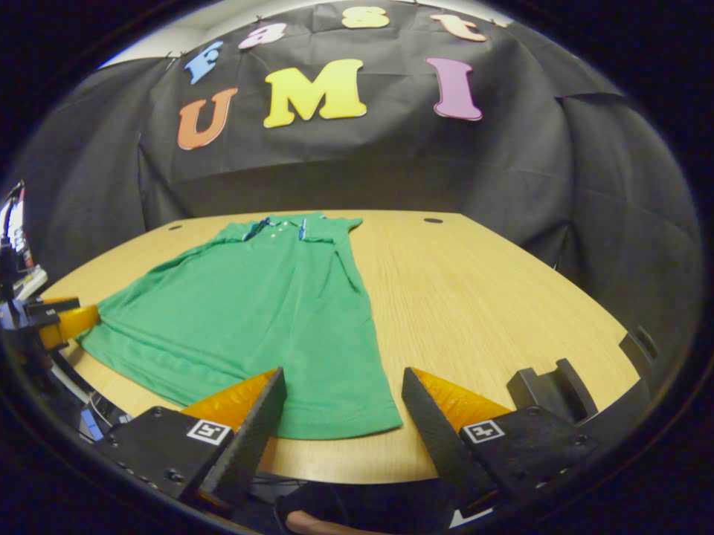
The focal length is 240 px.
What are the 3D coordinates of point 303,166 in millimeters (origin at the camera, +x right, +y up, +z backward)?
(-165, 362, -678)

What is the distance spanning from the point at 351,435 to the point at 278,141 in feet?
2.728

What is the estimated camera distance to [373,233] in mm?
509

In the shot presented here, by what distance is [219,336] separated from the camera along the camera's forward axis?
0.667 ft

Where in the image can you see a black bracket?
(550,390)

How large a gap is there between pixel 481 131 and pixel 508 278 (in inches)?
22.74

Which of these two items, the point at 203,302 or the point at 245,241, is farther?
the point at 245,241

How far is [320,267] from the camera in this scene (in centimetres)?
34.0

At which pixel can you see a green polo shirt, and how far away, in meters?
[253,312], 0.245 meters

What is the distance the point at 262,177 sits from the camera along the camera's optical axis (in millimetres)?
703

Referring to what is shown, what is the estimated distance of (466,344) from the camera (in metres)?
0.201

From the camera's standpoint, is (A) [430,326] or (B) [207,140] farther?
(B) [207,140]

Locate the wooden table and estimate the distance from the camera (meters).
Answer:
[483,297], 0.273 meters

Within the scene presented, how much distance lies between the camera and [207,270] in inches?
12.95

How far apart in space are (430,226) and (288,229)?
344 mm

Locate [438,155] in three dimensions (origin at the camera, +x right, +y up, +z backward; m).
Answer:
(0.252, 0.387, -0.625)

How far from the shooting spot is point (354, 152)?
25.37 inches

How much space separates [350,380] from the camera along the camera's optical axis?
0.167m

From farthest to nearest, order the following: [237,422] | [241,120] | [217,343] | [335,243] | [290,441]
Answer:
[241,120] > [335,243] > [217,343] > [290,441] > [237,422]

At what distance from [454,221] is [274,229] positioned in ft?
1.599
